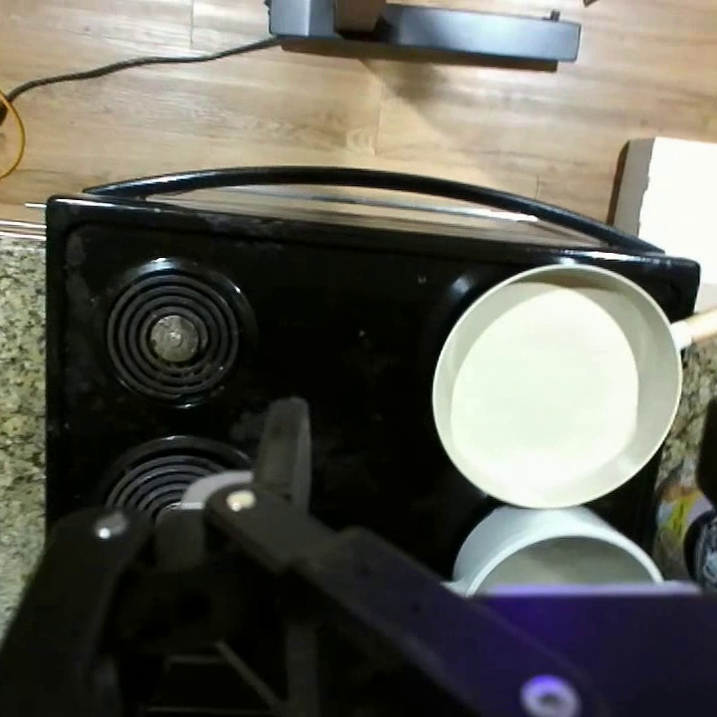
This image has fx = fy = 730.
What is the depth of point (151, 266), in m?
0.813
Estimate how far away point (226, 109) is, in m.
1.622
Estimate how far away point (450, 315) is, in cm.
85.7
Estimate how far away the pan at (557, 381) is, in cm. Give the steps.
True size ≈ 24.7 cm
Opposite edges: (522, 272), (673, 418)
Size in pixels = √((673 − 522)² + (418 − 272)²) = 210 px
Distance = focal length × true size / size in pixels = 730 × 24.7 / 210 = 85.9 cm
